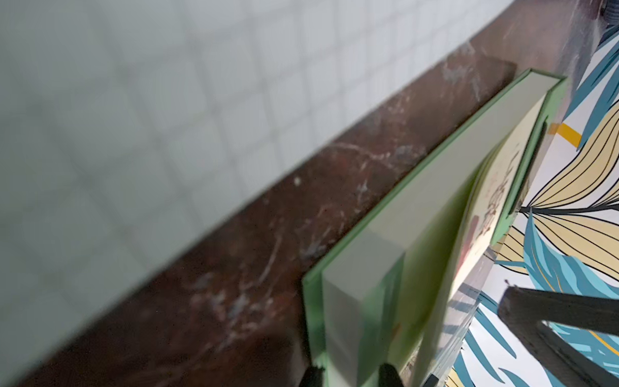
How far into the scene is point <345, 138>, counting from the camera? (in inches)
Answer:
2.7 inches or so.
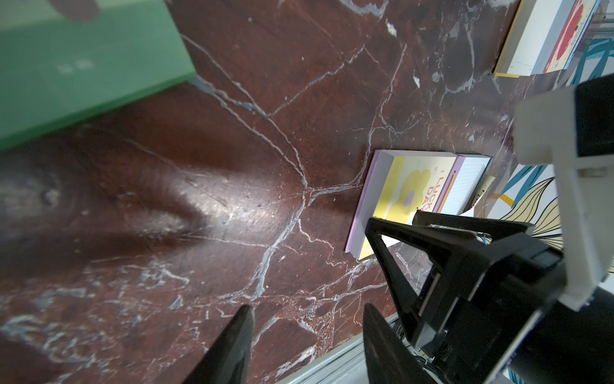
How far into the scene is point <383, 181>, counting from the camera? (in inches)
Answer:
6.6 inches or so.
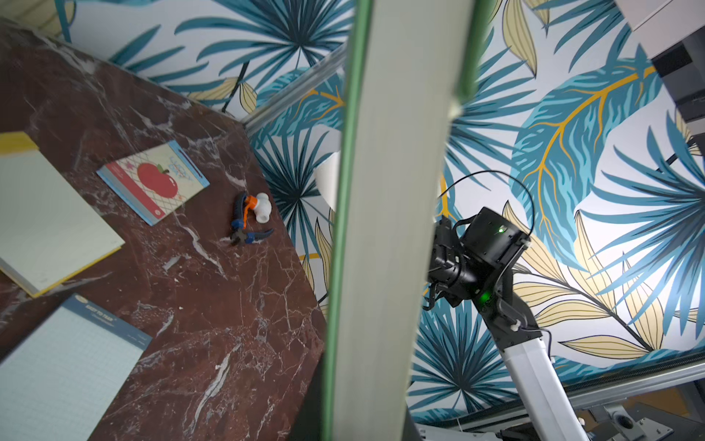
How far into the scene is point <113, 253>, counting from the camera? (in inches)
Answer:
12.5 inches or so.
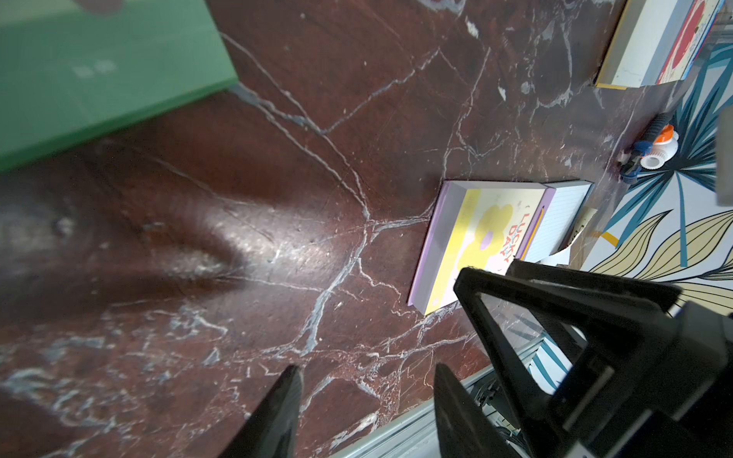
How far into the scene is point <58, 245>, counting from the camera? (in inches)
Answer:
2.8 inches or so.
